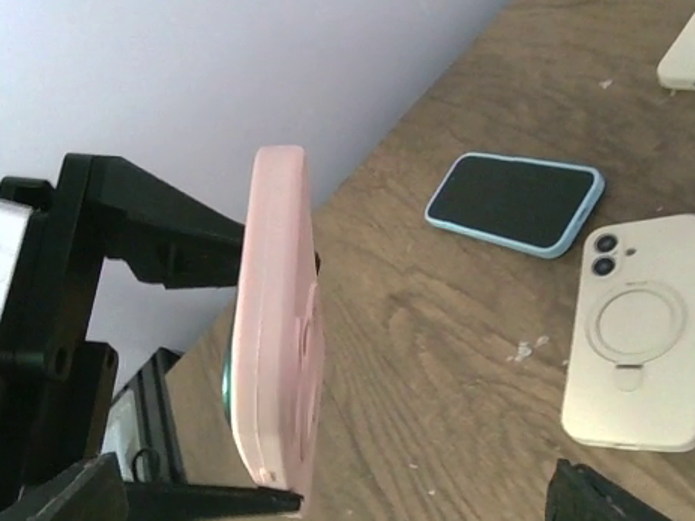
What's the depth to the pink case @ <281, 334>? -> 0.123 m
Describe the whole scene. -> A brown wood-grain surface holds a phone in a light blue case and a cream phone or case with a ring on its back, with part of another pale object at the top right. On the left, a pink phone or case stands upright against a black frame-like holder. A plain pale wall or backdrop fills the upper left, and a few small light scraps lie on the surface.
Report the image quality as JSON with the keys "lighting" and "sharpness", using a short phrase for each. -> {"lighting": "soft and fairly even", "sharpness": "slightly soft but objects are clear"}
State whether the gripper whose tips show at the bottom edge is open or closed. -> Open, with its tips wide apart.
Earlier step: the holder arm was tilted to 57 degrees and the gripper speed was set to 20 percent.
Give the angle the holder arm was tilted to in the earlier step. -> The holder arm was tilted to 57 degrees.
